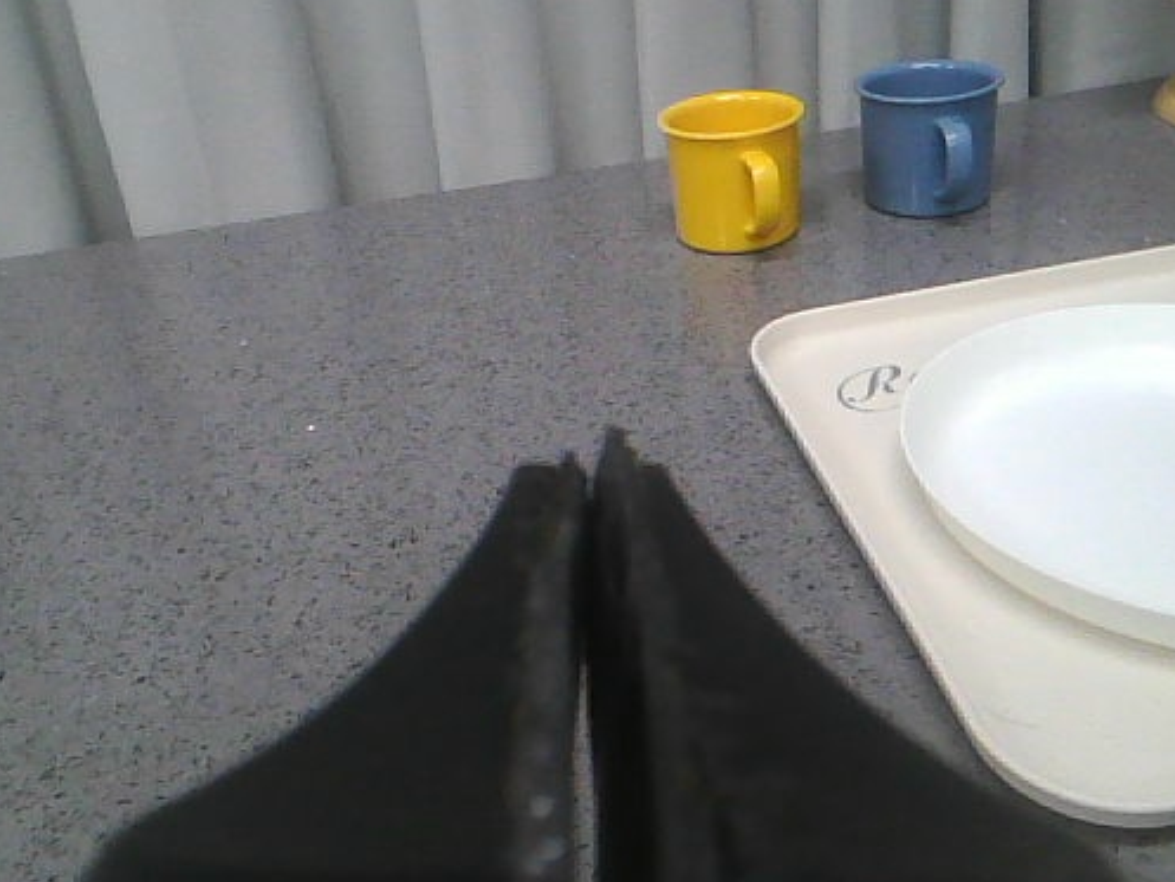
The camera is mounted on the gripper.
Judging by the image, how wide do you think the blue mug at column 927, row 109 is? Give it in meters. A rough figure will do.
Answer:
0.07 m.
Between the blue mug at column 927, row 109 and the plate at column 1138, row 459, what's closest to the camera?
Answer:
The plate.
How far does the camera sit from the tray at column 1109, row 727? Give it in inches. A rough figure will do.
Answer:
12 in.
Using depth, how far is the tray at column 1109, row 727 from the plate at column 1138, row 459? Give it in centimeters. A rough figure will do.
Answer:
13 cm.
